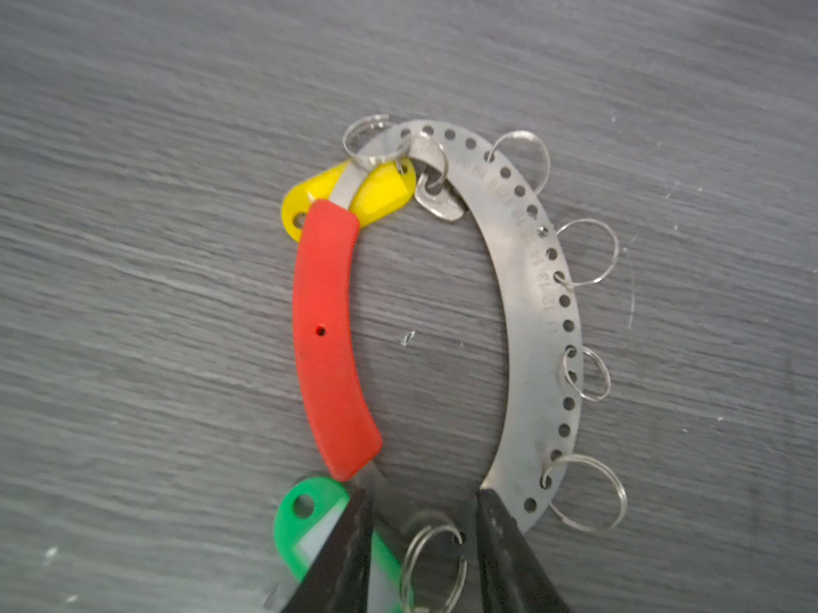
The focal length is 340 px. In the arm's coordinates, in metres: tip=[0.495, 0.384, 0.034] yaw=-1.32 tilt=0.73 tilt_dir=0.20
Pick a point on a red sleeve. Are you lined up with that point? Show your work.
Red sleeve: pixel (324, 340)
Spot straight below the gripper: (421, 494)
Error right in the picture ≈ -0.029 m
Error up in the picture ≈ 0.043 m
Picture right, in the arm's axes = (cos(yaw), sin(yaw)) = (cos(-1.32), sin(-1.32)) = (0.248, -0.969)
Picture up, in the arm's axes = (-sin(yaw), cos(yaw)) = (0.969, 0.248)
Move = error right · picture right + error up · picture up = -0.029 · (0.248, -0.969) + 0.043 · (0.969, 0.248) = (0.034, 0.039) m
Target = tip + move = (0.495, 0.384) + (0.034, 0.039) = (0.529, 0.423) m
Length of the move = √(0.034² + 0.039²) = 0.052 m
Lined up (within 0.02 m)? 0.052 ≥ 0.02, so no
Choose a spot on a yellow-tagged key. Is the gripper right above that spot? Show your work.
Yellow-tagged key: pixel (386, 192)
Spot straight below the gripper: (421, 494)
Error right in the picture ≈ -0.013 m
Error up in the picture ≈ 0.092 m
Picture right, in the arm's axes = (cos(yaw), sin(yaw)) = (cos(-1.32), sin(-1.32)) = (0.248, -0.969)
Picture up, in the arm's axes = (-sin(yaw), cos(yaw)) = (0.969, 0.248)
Move = error right · picture right + error up · picture up = -0.013 · (0.248, -0.969) + 0.092 · (0.969, 0.248) = (0.086, 0.035) m
Target = tip + move = (0.495, 0.384) + (0.086, 0.035) = (0.581, 0.419) m
Length of the move = √(0.086² + 0.035²) = 0.093 m
Lined up (within 0.02 m)? 0.093 ≥ 0.02, so no
